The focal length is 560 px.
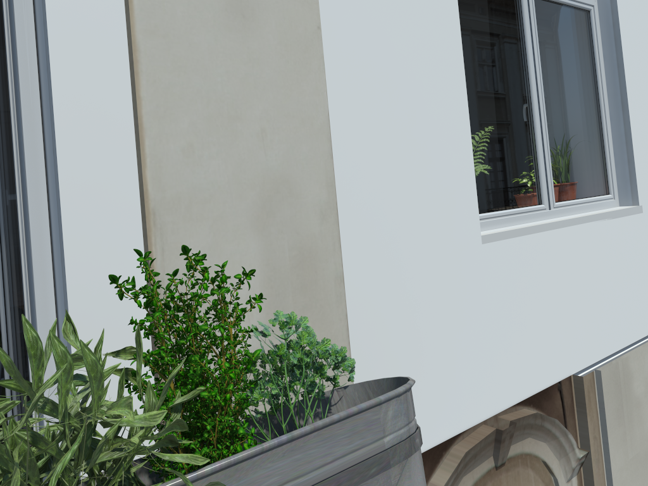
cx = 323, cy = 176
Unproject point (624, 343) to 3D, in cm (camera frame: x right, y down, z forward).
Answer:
(169, 94, 314)

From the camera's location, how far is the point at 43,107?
59.5 inches

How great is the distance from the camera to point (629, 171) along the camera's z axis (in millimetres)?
3432

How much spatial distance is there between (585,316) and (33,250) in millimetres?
2624

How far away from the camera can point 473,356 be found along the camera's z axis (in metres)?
2.34

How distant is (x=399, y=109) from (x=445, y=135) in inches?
10.9

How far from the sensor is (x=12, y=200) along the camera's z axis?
5522mm

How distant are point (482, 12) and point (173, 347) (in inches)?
103

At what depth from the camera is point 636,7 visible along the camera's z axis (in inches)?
142

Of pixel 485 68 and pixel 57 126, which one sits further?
pixel 485 68

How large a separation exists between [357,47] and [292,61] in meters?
0.39

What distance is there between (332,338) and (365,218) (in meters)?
0.46

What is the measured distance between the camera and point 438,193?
229 centimetres

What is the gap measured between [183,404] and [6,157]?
5.73 meters

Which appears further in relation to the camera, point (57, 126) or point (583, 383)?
point (583, 383)

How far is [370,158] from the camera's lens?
2.08 meters

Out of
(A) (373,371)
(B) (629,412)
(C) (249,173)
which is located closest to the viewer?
(C) (249,173)

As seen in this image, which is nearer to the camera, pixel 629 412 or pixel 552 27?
pixel 629 412

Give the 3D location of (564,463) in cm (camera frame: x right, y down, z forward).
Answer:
(113, 135, 262)

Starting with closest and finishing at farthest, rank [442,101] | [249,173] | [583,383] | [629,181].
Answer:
[249,173] < [442,101] < [583,383] < [629,181]

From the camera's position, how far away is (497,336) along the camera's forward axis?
2.45 m

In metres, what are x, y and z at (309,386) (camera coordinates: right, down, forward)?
(-0.02, 0.26, 0.68)

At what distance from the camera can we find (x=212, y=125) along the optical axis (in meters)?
1.59
